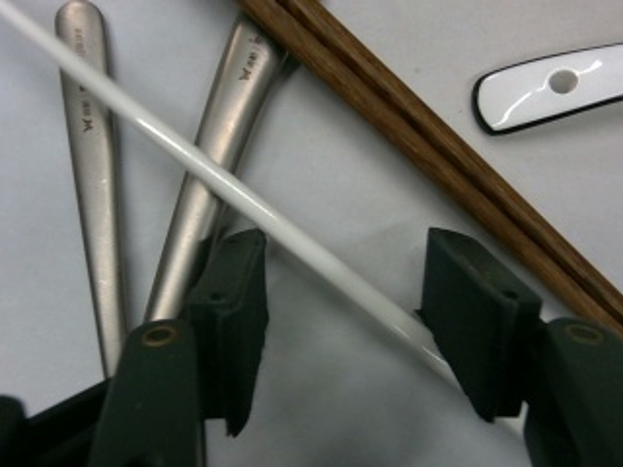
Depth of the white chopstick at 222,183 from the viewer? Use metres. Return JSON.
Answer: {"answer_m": 0.108}
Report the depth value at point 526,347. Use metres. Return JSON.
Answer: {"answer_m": 0.068}
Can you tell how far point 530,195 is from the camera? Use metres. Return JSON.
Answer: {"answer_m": 0.114}
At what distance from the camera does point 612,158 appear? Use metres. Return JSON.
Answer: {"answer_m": 0.116}
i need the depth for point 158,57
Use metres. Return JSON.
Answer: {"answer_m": 0.117}
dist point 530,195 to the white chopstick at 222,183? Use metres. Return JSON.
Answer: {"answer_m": 0.082}
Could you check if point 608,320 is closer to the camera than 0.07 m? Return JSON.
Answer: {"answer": false}
